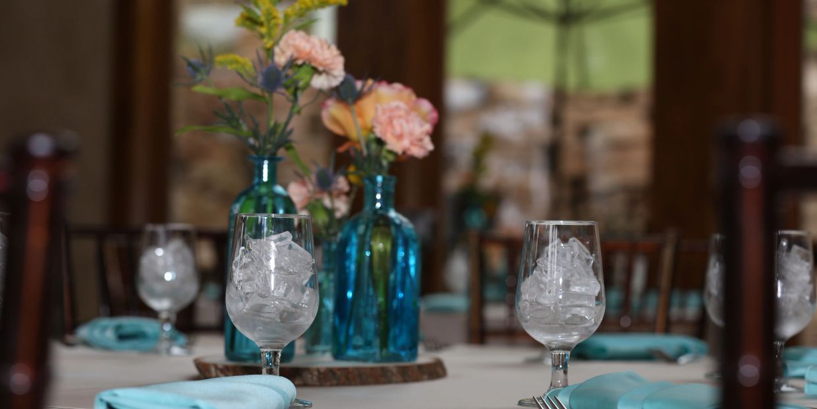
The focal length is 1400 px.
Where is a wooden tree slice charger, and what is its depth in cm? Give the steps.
Location: (330, 370)
Edges: (195, 365), (445, 372)
Span in pixels = √((445 - 195)² + (372 - 365)²) = 250 px
Physical span ≈ 25.8 cm
Distance = focal length × physical span / span in pixels = 1400 × 25.8 / 250 = 144.5 cm
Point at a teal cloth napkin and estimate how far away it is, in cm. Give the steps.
Location: (637, 346)
Edges: (574, 349), (705, 344)
Span in pixels = √((705 - 574)² + (349 - 344)²) = 131 px
Physical span ≈ 16.5 cm
Distance = focal length × physical span / span in pixels = 1400 × 16.5 / 131 = 176.3 cm
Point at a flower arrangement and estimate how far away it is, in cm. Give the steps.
Location: (379, 123)
Edges: (323, 105), (431, 139)
Span in pixels = √((431 - 323)² + (139 - 105)²) = 113 px
Physical span ≈ 12.2 cm
Distance = focal length × physical span / span in pixels = 1400 × 12.2 / 113 = 151.2 cm
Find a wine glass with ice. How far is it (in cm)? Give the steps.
Location: (715, 286)
Edges: (713, 378), (715, 234)
Span in pixels = √((715 - 713)² + (378 - 234)²) = 144 px
Physical span ≈ 16.3 cm
Distance = focal length × physical span / span in pixels = 1400 × 16.3 / 144 = 158.5 cm
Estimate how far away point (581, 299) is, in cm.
129.0
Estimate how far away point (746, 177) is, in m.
0.940
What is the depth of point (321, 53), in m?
1.499
